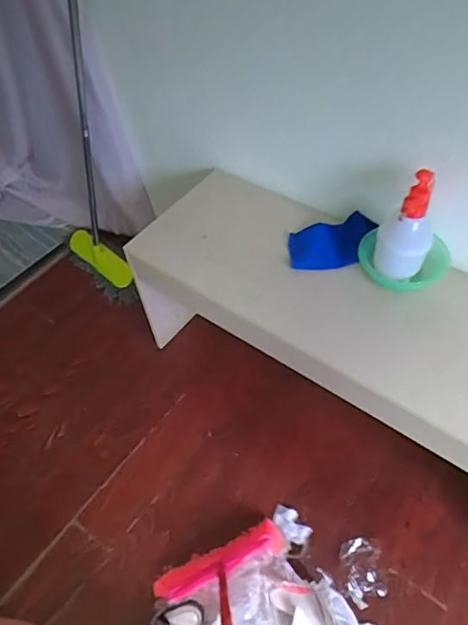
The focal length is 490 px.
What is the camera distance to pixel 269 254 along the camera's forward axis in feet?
4.748

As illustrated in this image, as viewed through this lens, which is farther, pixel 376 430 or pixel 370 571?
pixel 376 430

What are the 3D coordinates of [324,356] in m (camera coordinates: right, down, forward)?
(0.255, 0.125, 1.364)

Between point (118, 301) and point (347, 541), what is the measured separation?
1134 millimetres

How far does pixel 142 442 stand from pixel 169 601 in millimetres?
461

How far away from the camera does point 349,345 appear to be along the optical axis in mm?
1300

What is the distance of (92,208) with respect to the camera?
215.3 cm

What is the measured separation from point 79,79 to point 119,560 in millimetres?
1218

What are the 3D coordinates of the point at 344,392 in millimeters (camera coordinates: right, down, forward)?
(312, 224, 1368)

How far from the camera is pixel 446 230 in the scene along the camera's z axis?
4.552 feet

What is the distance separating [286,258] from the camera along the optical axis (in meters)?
1.268

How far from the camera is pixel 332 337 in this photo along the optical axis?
1.321 m

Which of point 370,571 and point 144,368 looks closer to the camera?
point 370,571

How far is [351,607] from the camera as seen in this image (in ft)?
3.800

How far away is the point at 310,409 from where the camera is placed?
1.457m

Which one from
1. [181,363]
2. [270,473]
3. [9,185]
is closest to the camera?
[270,473]

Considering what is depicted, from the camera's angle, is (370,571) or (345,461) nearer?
(370,571)

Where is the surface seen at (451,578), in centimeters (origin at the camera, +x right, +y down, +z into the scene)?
(53.3, 65.1, 119.1)

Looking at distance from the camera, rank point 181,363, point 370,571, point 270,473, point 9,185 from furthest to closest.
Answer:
point 9,185 > point 181,363 > point 270,473 > point 370,571

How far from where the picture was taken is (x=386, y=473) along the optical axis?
1.356m

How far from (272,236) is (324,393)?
0.492 m

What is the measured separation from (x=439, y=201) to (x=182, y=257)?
732mm

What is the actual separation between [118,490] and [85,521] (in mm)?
114
